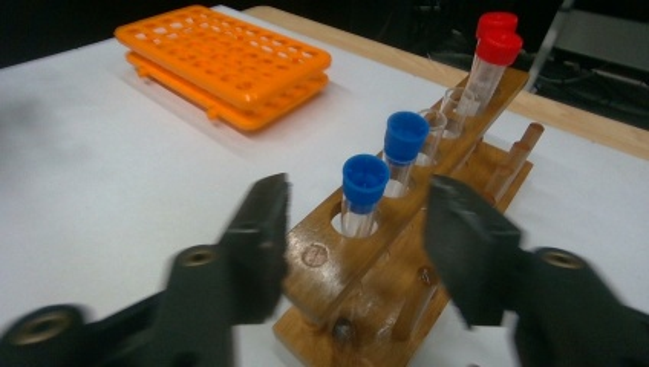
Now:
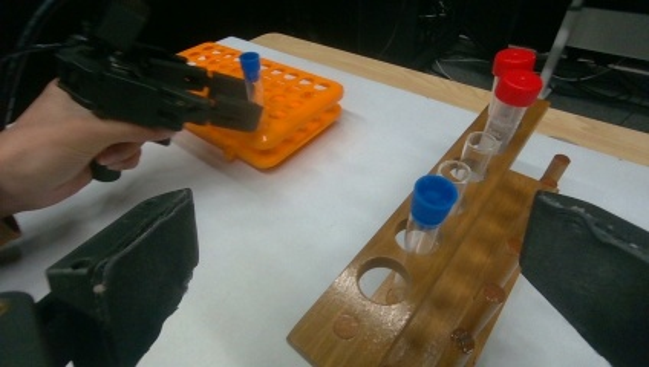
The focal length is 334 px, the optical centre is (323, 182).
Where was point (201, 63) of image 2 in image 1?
[188, 25]
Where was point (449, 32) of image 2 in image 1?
[442, 26]
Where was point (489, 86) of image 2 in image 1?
hidden
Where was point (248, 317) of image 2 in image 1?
hidden
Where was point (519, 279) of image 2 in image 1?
hidden
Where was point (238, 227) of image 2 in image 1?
[216, 184]
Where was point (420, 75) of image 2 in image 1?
[409, 56]
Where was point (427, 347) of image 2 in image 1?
[396, 299]
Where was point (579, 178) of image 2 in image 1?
[553, 157]
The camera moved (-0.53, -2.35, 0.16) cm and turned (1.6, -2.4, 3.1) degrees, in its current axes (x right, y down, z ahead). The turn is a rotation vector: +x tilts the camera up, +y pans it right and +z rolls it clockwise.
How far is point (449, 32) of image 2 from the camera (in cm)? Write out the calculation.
Same point in image 1: (442, 26)
Lens distortion: small
Corrected for the turn = (442, 26) rotated by (-1.6, 2.4, -3.1) degrees = (448, 28)
Shift in y = 28 − 32 = -4 px, too small to triangulate
Depth by eye ≈ 187.0 cm
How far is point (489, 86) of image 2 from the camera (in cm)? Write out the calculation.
Same point in image 1: hidden, so can't triangulate
Depth by eye ≈ 165.6 cm
